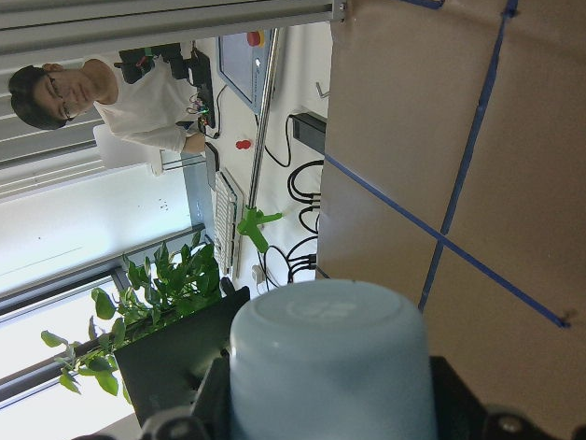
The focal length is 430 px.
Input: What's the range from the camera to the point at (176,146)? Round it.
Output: 165 cm
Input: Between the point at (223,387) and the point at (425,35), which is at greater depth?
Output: the point at (425,35)
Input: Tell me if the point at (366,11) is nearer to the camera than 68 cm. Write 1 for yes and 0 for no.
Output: 1
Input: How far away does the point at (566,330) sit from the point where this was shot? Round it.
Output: 42 cm
